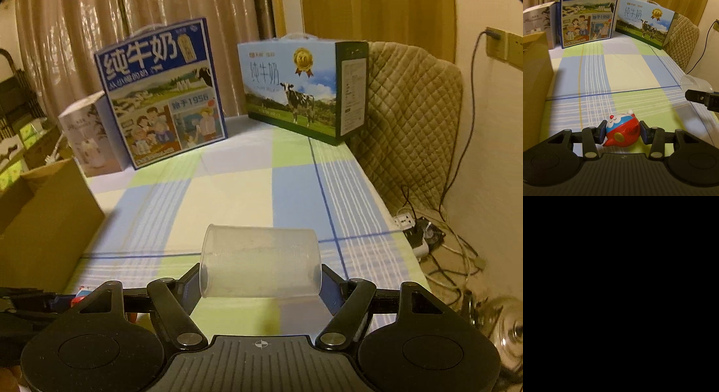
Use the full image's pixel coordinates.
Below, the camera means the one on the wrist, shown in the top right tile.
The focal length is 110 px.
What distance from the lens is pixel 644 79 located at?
32.0 cm

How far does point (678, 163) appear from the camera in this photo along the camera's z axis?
4.9 centimetres

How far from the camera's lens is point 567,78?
27.5cm

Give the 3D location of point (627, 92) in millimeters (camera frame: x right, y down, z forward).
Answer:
(16, -12, 277)

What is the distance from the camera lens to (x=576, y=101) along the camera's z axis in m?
0.237

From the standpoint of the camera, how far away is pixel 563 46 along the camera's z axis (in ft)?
1.161

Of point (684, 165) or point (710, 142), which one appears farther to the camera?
point (710, 142)

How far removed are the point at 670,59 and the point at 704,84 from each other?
1.067 ft

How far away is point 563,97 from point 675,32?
734 millimetres

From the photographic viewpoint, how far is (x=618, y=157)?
0.060 metres

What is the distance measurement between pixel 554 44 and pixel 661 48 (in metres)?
0.471

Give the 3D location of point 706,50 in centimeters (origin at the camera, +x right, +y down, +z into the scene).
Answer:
(66.4, -36.5, 62.6)

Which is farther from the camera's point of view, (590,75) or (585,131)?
(590,75)

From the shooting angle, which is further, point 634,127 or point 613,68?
point 613,68

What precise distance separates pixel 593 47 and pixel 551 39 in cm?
17.4

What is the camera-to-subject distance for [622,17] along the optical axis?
0.464 m

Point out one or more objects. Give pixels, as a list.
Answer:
- brown cardboard box [526, 78]

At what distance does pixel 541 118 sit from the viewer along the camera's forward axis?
193mm
